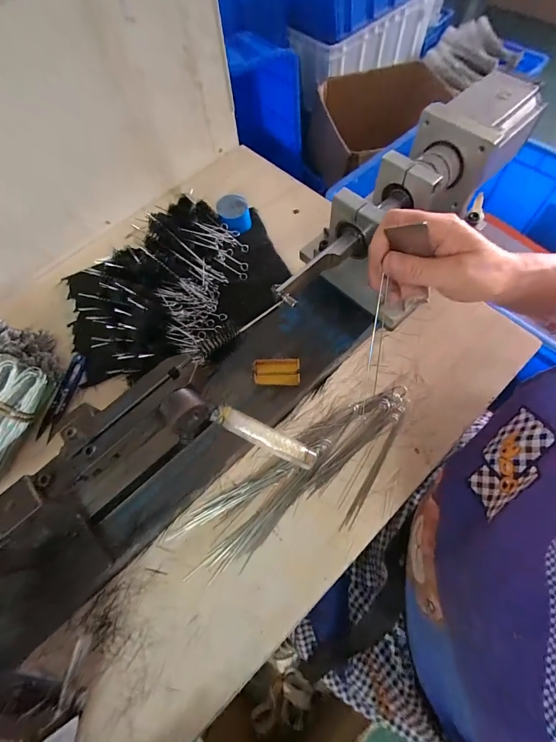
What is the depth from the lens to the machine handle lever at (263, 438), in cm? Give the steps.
Opposite edges: (212, 411), (315, 462)
Physical size across the view ≈ 9.5 cm
Apparent size = √((315 - 212)² + (462 - 411)²) = 115 px
Focal length ≈ 330 px
Depth = focal length · physical size / apparent size = 330 · 9.5 / 115 = 27.3 cm
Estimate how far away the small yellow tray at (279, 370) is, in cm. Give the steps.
Opposite edges: (253, 372), (299, 372)
Physical size across the view ≈ 5.4 cm
Apparent size = 299 - 253 = 46 px
Depth = focal length · physical size / apparent size = 330 · 5.4 / 46 = 38.7 cm
